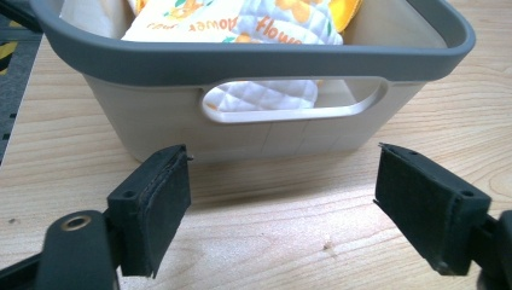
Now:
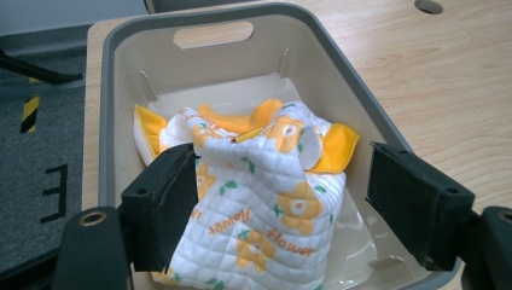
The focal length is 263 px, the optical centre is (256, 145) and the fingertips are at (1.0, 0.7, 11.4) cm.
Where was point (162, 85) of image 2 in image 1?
out of view
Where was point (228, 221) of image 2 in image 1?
[213, 24]
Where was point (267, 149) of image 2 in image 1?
out of view
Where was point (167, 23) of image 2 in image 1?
out of view
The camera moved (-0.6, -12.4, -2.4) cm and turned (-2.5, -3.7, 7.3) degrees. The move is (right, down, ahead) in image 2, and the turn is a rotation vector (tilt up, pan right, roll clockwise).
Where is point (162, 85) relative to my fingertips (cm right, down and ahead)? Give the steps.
Match in image 1: out of view, so can't triangulate
Depth by eye: about 29.5 cm
Right of the camera = (x - centre x) * depth / focal length = (162 - 256) * 29.5 / 263 = -10.5 cm
Down from the camera = (y - centre y) * depth / focal length = (85 - 145) * 29.5 / 263 = -6.7 cm
Offset = (right, down, depth) - fingertips = (-10.5, -6.7, 29.5) - (1.0, 0.7, 11.4) = (-11.5, -7.4, 18.1) cm
If I closed now, would that point be between the fingertips? no
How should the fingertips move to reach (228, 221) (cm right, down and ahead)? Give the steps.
Match in image 1: (213, 24)
Lens distortion: small
With the camera's turn undone = (213, 24) rotated by (2.5, 3.7, -7.3) degrees = (214, 17)
Parallax in y = 17 - 221 = -204 px
Pixels from centre = 17 - 145 = -128 px
Depth = (focal length * move down - pixels from centre * move ahead) / parallax = (263 * (-12.4) - (-128) * (-2.4)) / (-204) = (-3261.2 - 307.2) / (-204) = -3568.4 / (-204) = 17.5 cm
Right of the camera = (x - centre x) * depth / focal length = (228 - 256) * 17.5 / 263 = -1.9 cm
Down from the camera = (y - centre y) * depth / focal length = (221 - 145) * 17.5 / 263 = 5.1 cm
Offset = (right, down, depth) - fingertips = (-1.9, 5.1, 17.5) - (1.0, 0.7, 11.4) = (-2.9, 4.4, 6.1) cm
If I closed now, would that point be between the fingertips? no
